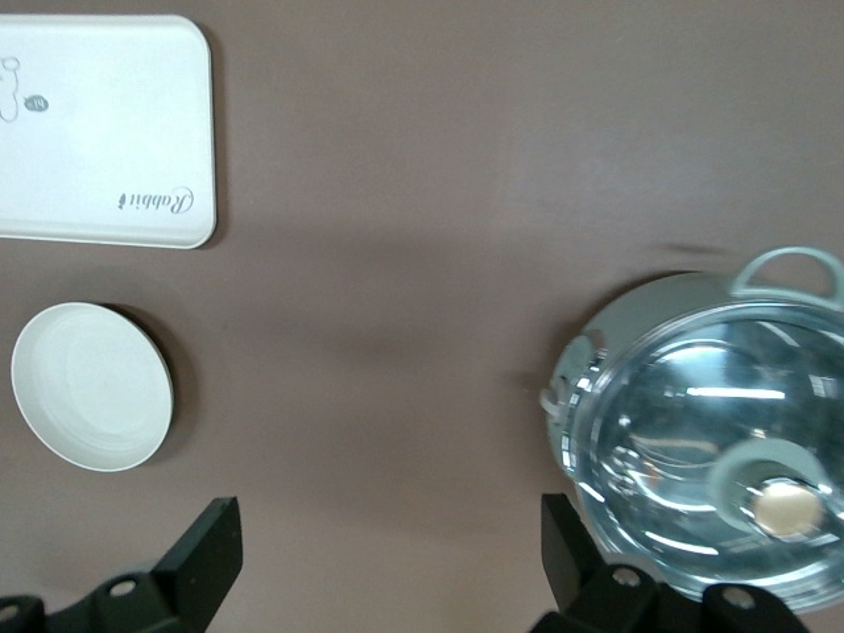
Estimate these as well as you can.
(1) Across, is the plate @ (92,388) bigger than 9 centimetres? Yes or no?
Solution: Yes
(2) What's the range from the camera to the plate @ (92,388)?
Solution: 593 millimetres
